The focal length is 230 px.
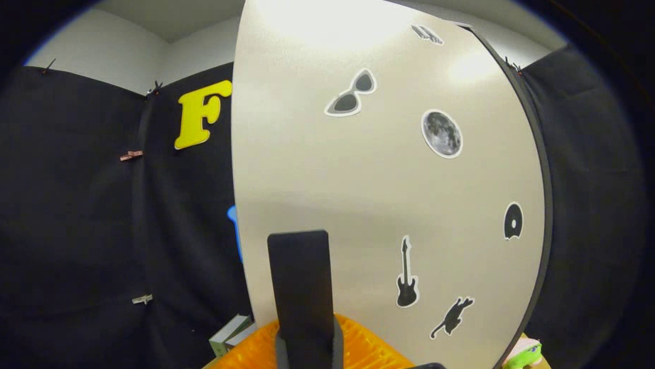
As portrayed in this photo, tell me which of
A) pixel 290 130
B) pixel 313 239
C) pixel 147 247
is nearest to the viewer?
pixel 313 239

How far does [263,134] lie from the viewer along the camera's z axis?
15.2cm

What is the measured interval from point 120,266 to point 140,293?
0.298 ft

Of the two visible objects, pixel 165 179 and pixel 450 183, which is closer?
pixel 450 183

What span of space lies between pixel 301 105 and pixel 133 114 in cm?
63.8

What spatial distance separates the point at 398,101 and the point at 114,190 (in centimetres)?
60.3

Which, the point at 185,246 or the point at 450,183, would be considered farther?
the point at 185,246

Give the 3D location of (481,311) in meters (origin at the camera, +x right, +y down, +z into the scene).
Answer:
(0.163, 0.136, 0.158)

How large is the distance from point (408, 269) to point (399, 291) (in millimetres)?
21

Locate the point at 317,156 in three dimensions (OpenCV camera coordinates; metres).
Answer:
(-0.006, -0.022, 0.154)

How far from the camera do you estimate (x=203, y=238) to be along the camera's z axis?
0.44 metres

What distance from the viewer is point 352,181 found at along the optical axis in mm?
155

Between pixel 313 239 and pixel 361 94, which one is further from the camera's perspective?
pixel 361 94

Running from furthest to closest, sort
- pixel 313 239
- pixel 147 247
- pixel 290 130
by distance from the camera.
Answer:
pixel 147 247 → pixel 290 130 → pixel 313 239

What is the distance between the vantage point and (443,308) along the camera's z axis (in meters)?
0.15

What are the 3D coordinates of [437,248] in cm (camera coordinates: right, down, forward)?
(8.8, 5.4, 15.8)

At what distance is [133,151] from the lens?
1.474ft

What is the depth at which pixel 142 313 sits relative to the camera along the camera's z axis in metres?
0.31

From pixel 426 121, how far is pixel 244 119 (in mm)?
138

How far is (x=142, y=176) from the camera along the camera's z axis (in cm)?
45.0

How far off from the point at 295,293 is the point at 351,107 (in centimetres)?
14.5

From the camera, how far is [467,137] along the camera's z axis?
168 mm

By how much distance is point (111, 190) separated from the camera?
0.36 m
